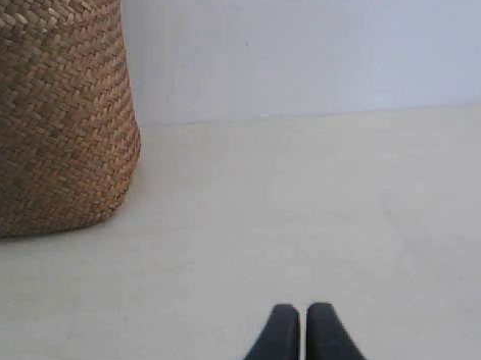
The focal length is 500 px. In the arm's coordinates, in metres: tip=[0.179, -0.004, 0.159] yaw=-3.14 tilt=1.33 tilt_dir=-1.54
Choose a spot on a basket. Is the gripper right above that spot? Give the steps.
Basket: at (53, 103)
Spot straight below the gripper: below the image
Gap right in the image: about -0.207 m
Gap up in the image: about 0.302 m
Image right, in the arm's axes = (cos(yaw), sin(yaw)) = (cos(-3.14), sin(-3.14)) = (-1.000, -0.002)
Image up, in the arm's axes = (-sin(yaw), cos(yaw)) = (0.002, -1.000)
Move = gap right * image right + gap up * image up = -0.207 * (-1.000, -0.002) + 0.302 * (0.002, -1.000) = (0.208, -0.302) m
Target = tip + move = (0.179, -0.004) + (0.208, -0.302) = (0.387, -0.306) m
Distance to move = sqrt(0.208^2 + (-0.302)^2) = 0.367 m
Lined up (within 0.02 m)? 0.367 >= 0.02, so no
